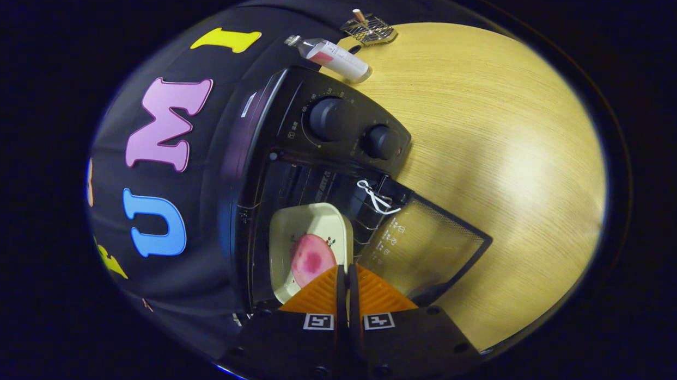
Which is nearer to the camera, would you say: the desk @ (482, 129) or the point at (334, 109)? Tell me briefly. The point at (334, 109) is closer to the camera.
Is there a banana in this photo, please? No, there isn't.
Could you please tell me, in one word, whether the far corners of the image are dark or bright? Dark
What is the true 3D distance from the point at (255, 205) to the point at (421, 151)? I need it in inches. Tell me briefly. Around 8.4 inches, point to point.
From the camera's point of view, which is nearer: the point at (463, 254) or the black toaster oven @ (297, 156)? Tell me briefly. I'd say the black toaster oven @ (297, 156).
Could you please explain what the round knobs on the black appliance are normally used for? They are normally turned to adjust the appliance's settings.
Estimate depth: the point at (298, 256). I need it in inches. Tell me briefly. Approximately 7.4 inches.
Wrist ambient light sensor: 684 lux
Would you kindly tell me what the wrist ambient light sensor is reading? The wrist ambient light sensor is reading 684 lux.
